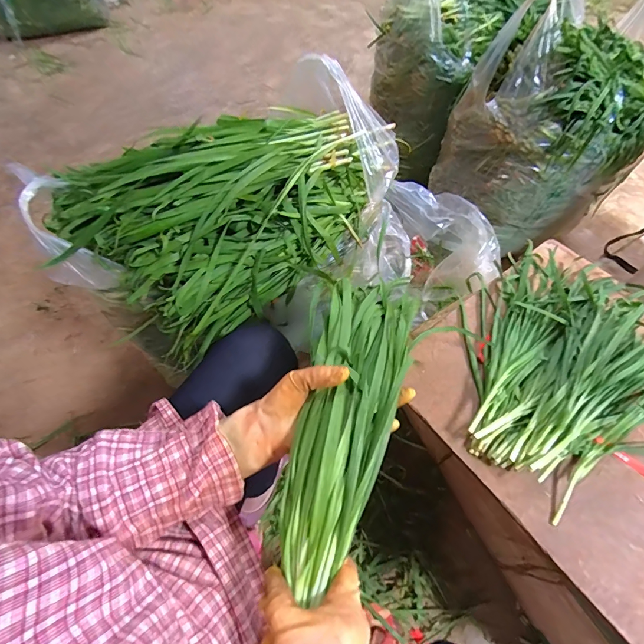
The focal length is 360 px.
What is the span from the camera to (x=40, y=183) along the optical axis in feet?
1.726

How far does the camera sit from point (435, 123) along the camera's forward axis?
107.8 centimetres

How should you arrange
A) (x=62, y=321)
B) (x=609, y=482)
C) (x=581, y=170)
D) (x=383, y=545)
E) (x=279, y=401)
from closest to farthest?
(x=279, y=401), (x=609, y=482), (x=383, y=545), (x=581, y=170), (x=62, y=321)

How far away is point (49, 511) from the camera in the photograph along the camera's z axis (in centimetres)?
27.8

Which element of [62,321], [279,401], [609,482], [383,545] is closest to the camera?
[279,401]

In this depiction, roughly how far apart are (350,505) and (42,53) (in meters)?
2.245

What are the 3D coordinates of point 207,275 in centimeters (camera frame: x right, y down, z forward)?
(-16.0, -6.5, 49.7)

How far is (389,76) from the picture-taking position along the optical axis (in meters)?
1.017

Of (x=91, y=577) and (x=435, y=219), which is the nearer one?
(x=91, y=577)

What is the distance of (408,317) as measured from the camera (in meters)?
0.430

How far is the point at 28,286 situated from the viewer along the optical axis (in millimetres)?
1021

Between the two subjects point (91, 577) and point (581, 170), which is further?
point (581, 170)

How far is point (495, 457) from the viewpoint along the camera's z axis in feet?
1.584

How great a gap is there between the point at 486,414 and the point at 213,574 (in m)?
0.390

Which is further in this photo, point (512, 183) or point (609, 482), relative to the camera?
point (512, 183)

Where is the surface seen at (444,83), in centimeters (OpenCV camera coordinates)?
(33.6, -65.5, 97.6)

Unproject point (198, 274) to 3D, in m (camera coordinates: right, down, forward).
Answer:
(-0.172, -0.066, 0.494)

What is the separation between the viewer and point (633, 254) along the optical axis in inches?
45.29

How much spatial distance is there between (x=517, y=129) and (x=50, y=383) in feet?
4.082

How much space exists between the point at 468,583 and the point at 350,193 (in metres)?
0.795

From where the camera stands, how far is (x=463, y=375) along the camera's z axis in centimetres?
55.1

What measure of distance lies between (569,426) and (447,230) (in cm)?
62.5

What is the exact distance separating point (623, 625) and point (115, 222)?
789 mm
